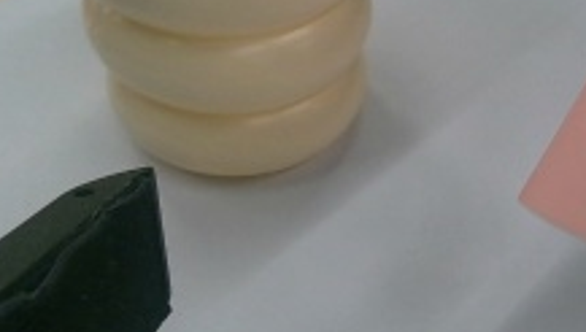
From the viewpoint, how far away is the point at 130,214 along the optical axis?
8.5cm

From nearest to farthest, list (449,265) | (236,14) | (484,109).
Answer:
1. (236,14)
2. (449,265)
3. (484,109)

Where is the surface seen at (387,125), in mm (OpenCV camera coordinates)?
(42, -18, 258)

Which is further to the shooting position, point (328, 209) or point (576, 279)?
point (328, 209)

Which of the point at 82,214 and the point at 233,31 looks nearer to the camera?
the point at 82,214

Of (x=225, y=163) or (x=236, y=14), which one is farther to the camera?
(x=225, y=163)

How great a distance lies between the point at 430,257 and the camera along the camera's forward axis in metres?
0.211

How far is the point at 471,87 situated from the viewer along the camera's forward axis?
0.273m

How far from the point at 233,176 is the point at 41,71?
0.113 m

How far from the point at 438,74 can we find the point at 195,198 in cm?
13.0

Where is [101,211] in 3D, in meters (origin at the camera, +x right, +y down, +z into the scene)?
(-0.024, 0.006, 0.081)

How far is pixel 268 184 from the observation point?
23.8cm

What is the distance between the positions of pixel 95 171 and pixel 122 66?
56mm

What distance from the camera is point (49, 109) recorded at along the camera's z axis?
273 mm

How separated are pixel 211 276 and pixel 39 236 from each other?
13.9 centimetres

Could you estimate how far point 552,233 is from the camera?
21.5cm

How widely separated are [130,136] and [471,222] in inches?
5.70

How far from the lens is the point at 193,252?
0.719ft

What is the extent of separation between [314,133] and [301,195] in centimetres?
2.5

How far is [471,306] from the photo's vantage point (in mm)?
196

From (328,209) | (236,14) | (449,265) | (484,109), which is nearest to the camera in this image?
(236,14)

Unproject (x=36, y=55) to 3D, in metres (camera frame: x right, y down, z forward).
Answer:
(-0.118, -0.052, 0.298)

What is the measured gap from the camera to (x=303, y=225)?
0.736ft
